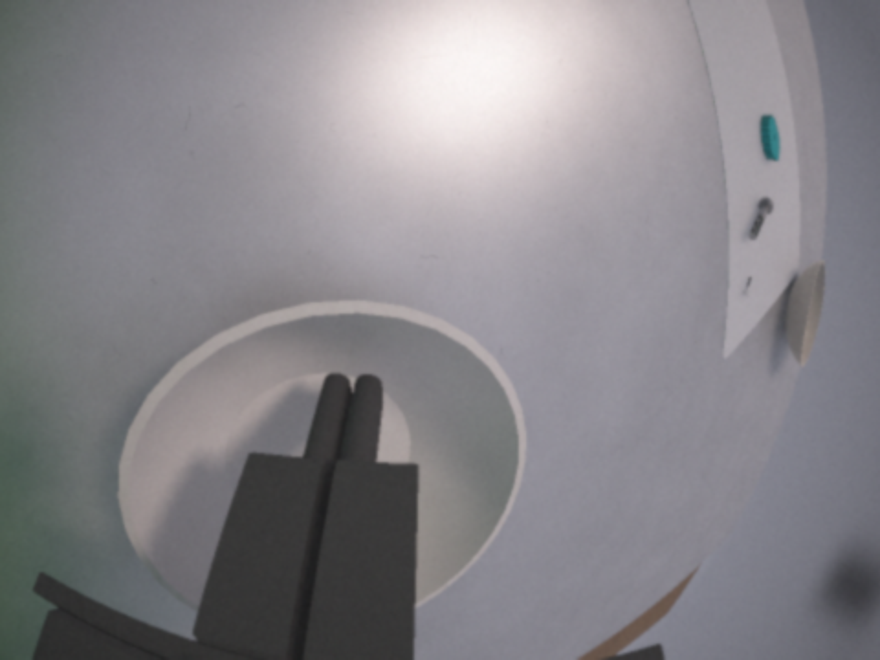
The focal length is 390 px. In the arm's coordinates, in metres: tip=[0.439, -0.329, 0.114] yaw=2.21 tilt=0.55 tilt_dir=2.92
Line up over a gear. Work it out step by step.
Gear: at (767, 138)
Where the gripper would land: (342, 374)
Error right in the image ≈ 0.369 m
Error up in the image ≈ 0.161 m
Image right, in the arm's axes = (cos(yaw), sin(yaw)) = (cos(2.21), sin(2.21)) = (-0.597, 0.803)
Image up, in the arm's axes = (-sin(yaw), cos(yaw)) = (-0.803, -0.597)
Move = error right * image right + error up * image up = 0.369 * (-0.597, 0.803) + 0.161 * (-0.803, -0.597) = (-0.350, 0.200) m
New position = tip + move = (0.439, -0.329) + (-0.350, 0.200) = (0.089, -0.129) m
Length of the move = sqrt((-0.350)^2 + 0.200^2) = 0.403 m
Already lined up (within 0.02 m)? 0.403 >= 0.02, so no
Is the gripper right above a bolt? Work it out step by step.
Bolt: at (763, 209)
Where the gripper would land: (342, 374)
Error right in the image ≈ 0.350 m
Error up in the image ≈ 0.091 m
Image right, in the arm's axes = (cos(yaw), sin(yaw)) = (cos(2.21), sin(2.21)) = (-0.597, 0.803)
Image up, in the arm's axes = (-sin(yaw), cos(yaw)) = (-0.803, -0.597)
Move = error right * image right + error up * image up = 0.350 * (-0.597, 0.803) + 0.091 * (-0.803, -0.597) = (-0.282, 0.227) m
New position = tip + move = (0.439, -0.329) + (-0.282, 0.227) = (0.157, -0.102) m
Length of the move = sqrt((-0.282)^2 + 0.227^2) = 0.362 m
Lined up (within 0.02 m)? 0.362 >= 0.02, so no
